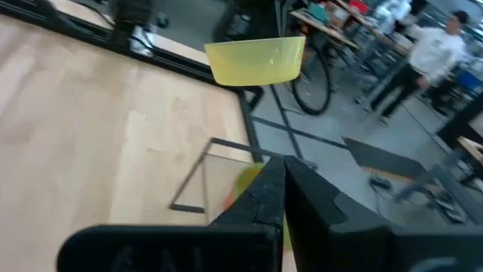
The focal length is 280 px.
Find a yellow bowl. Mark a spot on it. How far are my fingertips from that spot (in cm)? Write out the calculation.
Where the fingertips would meet: at (280, 167), depth ~ 10.9 cm
Yellow bowl: at (248, 62), depth ~ 27.0 cm
Ahead = object depth - fingertip depth = 27.0 - 10.9 = 16.1 cm
Right of the fingertips ~ -1.4 cm
Down from the fingertips ~ -7.3 cm
Straight-line distance = sqrt(ahead**2 + right**2 + down**2) = sqrt(16.1**2 + (-1.4)**2 + (-7.3)**2) = 17.7 cm
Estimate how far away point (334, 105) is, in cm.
363.7
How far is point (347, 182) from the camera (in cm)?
246.3
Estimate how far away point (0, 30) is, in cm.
58.9
